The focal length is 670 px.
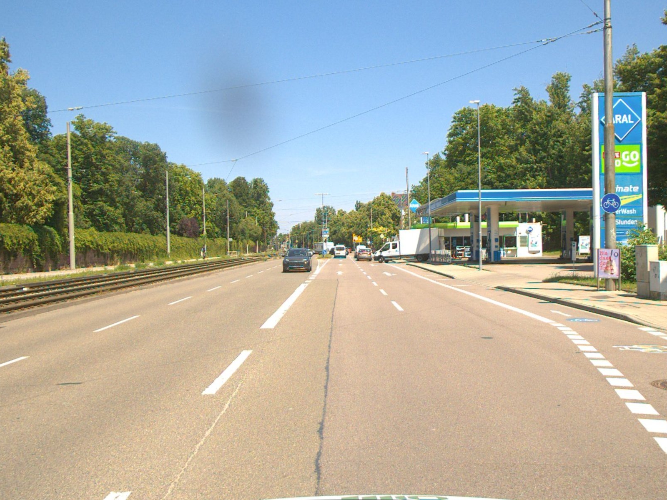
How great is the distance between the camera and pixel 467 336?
11.5 meters

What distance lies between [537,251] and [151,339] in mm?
71711

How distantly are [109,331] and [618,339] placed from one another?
30.2 feet

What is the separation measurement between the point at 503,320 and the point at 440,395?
7.88 meters

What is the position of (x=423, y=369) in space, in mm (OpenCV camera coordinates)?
(1117, 1418, 8328)

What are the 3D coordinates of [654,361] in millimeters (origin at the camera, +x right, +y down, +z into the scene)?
(4440, 1468, 9153)

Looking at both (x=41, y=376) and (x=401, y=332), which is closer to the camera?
(x=41, y=376)

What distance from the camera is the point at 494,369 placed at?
849 centimetres

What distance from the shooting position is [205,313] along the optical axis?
16223mm

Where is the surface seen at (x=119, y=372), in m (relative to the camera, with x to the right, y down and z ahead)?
(-2.61, 1.43, 8.34)

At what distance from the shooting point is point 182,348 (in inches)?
409

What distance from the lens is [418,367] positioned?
28.2 feet

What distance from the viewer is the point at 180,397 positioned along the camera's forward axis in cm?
675

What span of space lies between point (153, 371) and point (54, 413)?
217 centimetres

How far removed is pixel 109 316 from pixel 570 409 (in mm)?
12064

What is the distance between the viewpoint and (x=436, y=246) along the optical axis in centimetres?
7128

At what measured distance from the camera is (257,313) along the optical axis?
16.0 metres

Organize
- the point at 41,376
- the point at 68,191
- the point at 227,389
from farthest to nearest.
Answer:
the point at 68,191 → the point at 41,376 → the point at 227,389

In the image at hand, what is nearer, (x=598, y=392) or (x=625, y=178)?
(x=598, y=392)

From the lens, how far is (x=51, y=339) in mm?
12054

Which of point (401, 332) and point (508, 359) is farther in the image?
point (401, 332)

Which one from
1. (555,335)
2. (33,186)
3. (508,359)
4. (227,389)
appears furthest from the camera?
(33,186)

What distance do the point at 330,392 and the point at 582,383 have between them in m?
2.89
